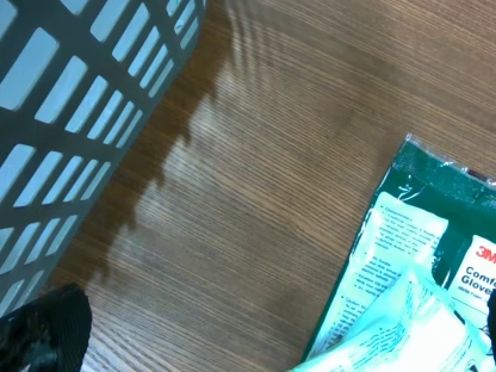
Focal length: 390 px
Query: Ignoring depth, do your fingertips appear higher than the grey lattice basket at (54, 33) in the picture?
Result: no
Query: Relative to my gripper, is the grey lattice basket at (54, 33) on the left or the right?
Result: left
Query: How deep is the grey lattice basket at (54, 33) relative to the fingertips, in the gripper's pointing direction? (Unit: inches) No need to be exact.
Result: 2
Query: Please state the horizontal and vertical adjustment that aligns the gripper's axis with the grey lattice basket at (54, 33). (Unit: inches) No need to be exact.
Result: left: 3, then up: 2
